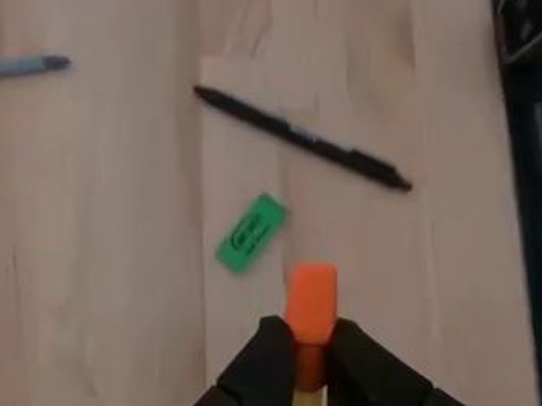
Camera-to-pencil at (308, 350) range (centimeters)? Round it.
10

